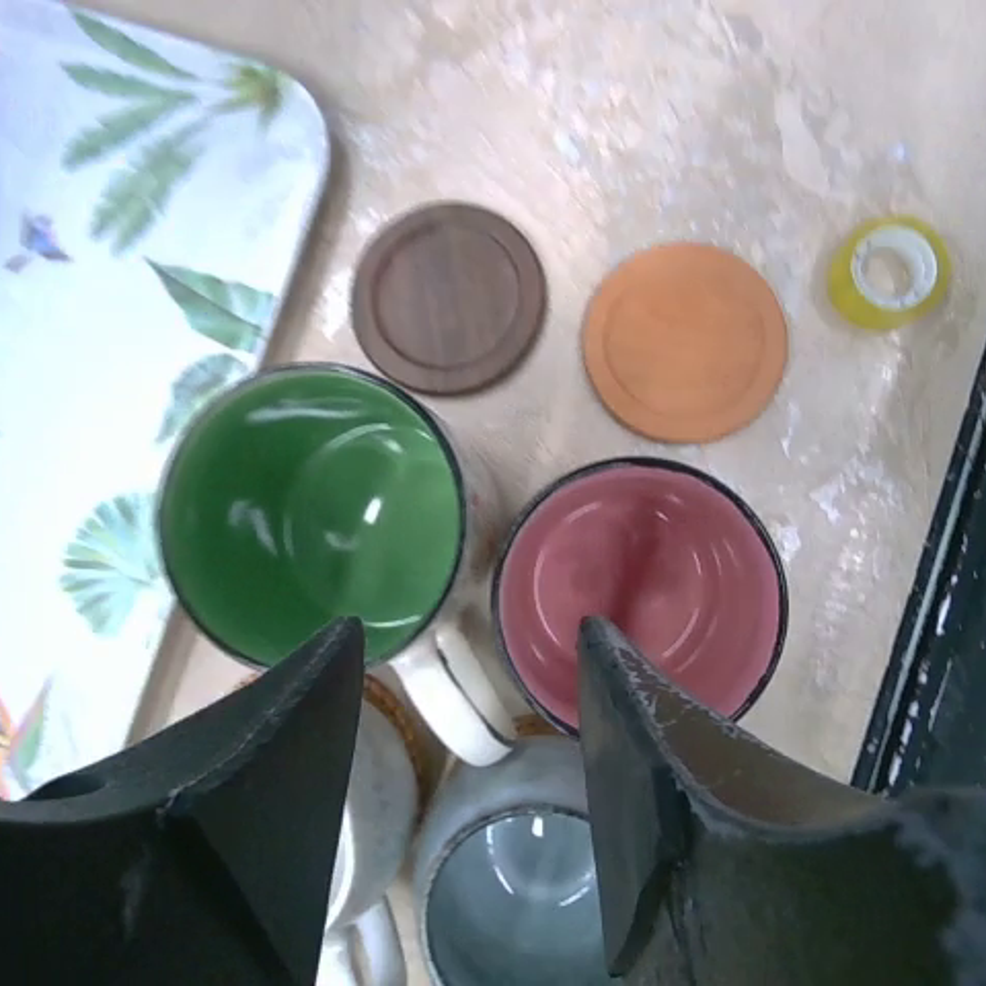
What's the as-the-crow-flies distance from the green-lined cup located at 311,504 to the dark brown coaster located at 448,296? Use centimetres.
11.3 centimetres
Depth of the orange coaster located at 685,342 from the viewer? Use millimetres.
358 millimetres
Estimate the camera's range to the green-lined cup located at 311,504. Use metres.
0.354 metres
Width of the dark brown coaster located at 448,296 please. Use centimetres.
9.0 centimetres
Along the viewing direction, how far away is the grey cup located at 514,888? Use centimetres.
33.5 centimetres
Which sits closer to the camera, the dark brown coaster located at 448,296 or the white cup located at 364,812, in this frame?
The white cup
